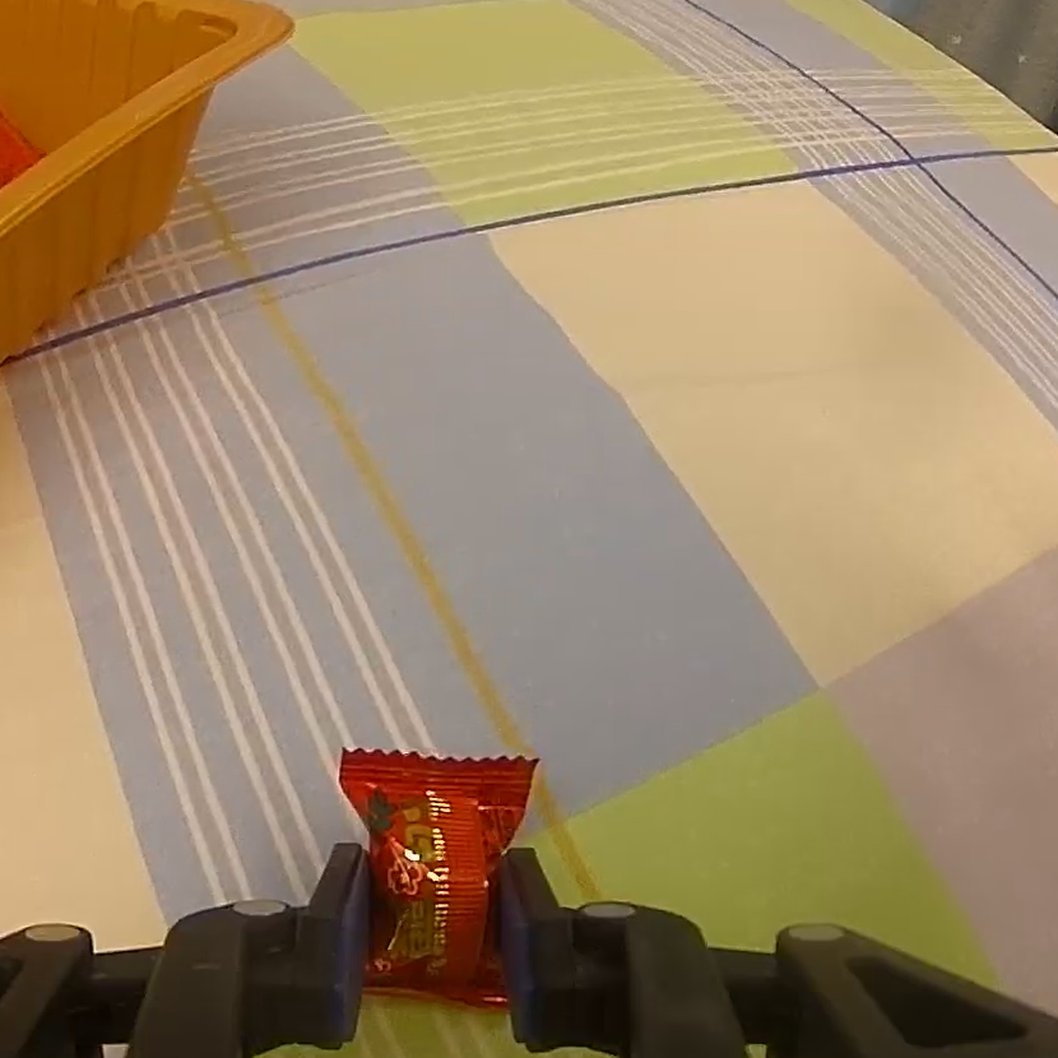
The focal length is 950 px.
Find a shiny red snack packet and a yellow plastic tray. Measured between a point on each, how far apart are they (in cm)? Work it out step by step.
Shiny red snack packet: pixel (439, 821), depth ≈ 15.1 cm
Yellow plastic tray: pixel (106, 68), depth ≈ 24.4 cm
Difference across the image ≈ 23.1 cm
Depth difference = 24.4 - 15.1 = 9.3 cm
Straight-line distance = sqrt(difference across the image^2 + depth difference^2) = sqrt(23.1^2 + 9.3^2) = 24.9 cm
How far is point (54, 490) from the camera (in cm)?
21.5
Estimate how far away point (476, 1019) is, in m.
0.163
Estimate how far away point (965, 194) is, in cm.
33.4
